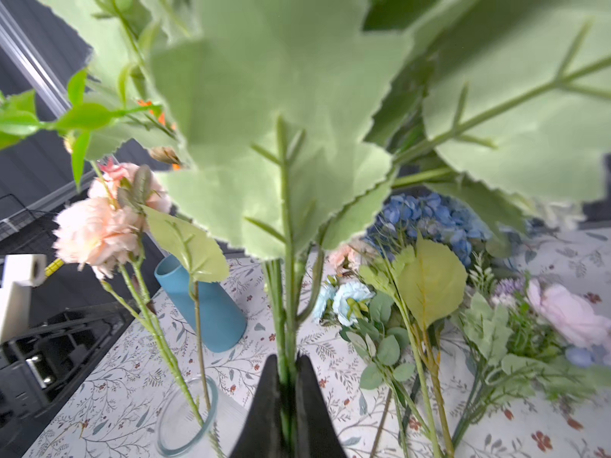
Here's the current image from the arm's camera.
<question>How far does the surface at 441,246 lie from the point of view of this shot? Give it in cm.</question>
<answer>The surface at 441,246 sits about 38.6 centimetres away.</answer>
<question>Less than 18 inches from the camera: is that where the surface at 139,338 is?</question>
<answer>nope</answer>
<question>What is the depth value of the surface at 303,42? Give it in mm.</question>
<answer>Its depth is about 45 millimetres.</answer>
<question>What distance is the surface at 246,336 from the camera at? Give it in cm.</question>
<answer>I'd say 55.4 centimetres.</answer>
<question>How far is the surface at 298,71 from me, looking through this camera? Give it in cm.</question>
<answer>It's roughly 4.7 centimetres from the lens.</answer>
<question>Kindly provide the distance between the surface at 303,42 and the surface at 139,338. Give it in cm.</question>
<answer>Approximately 83.6 centimetres.</answer>
